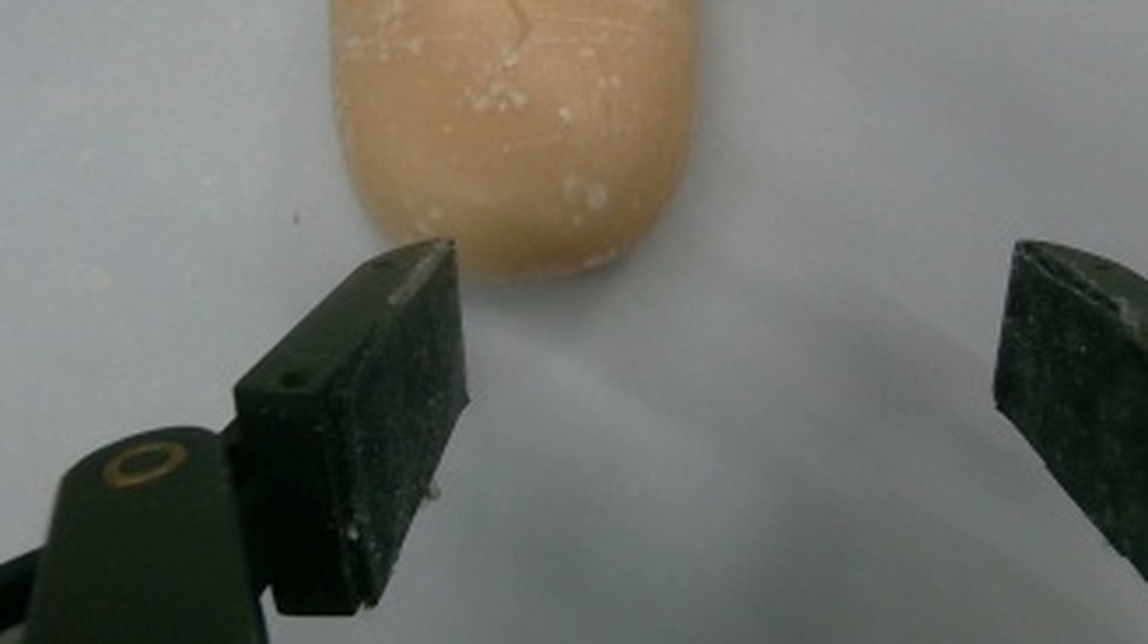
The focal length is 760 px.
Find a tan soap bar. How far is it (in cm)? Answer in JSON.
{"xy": [516, 57], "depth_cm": 10.7}
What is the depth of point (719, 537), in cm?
12.1
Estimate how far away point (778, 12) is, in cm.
13.4
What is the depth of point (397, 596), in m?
0.121
